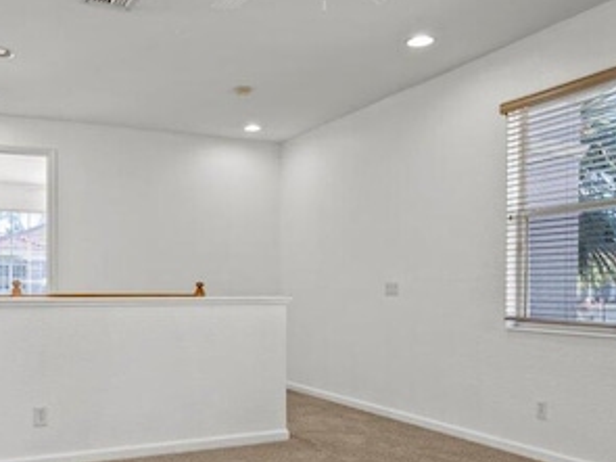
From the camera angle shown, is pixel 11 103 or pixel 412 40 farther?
pixel 11 103

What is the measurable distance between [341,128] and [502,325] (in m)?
2.61

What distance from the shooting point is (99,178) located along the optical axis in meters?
5.93

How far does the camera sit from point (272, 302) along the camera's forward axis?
4274 millimetres

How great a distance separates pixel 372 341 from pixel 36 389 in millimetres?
3042

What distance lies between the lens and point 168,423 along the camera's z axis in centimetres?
379

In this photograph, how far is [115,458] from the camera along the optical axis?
3.54 meters

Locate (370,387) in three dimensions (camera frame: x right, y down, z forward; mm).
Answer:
(530, 1410, 5419)

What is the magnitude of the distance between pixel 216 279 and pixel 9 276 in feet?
14.2

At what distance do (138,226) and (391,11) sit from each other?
3.40 meters

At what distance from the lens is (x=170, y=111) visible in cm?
574

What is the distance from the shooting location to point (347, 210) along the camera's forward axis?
235 inches

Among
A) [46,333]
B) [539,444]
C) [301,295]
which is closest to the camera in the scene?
[46,333]

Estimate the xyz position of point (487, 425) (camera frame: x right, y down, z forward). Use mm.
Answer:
(1229, 1379, 4369)

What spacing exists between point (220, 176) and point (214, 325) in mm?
2944

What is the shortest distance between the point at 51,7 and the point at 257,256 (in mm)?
3822

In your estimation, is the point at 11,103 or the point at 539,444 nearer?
the point at 539,444

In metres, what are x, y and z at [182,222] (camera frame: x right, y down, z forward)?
(-1.37, -0.08, 6.41)

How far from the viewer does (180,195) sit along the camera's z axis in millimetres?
6416

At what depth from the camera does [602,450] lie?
371 cm

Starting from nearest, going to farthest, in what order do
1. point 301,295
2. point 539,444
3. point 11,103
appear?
1. point 539,444
2. point 11,103
3. point 301,295

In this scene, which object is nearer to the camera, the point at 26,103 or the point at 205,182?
the point at 26,103

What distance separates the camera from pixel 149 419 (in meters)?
3.73
